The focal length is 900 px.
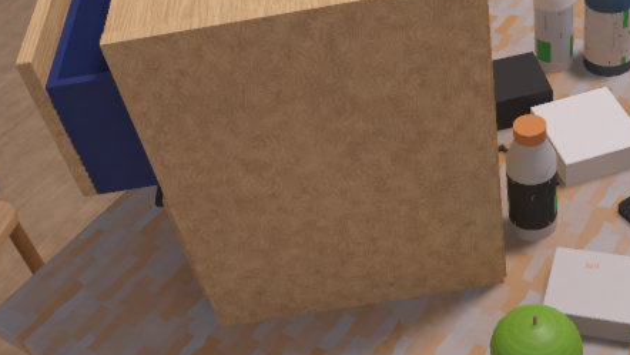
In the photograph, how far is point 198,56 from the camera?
26.15 inches

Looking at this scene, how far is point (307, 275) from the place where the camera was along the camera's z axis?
0.83m

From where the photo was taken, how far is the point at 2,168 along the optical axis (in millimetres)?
2480

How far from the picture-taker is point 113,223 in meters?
1.01

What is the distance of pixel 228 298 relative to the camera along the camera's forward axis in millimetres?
846

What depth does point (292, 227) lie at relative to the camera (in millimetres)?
786

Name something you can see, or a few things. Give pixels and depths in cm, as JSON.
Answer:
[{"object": "box", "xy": [602, 292], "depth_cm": 78.1}]
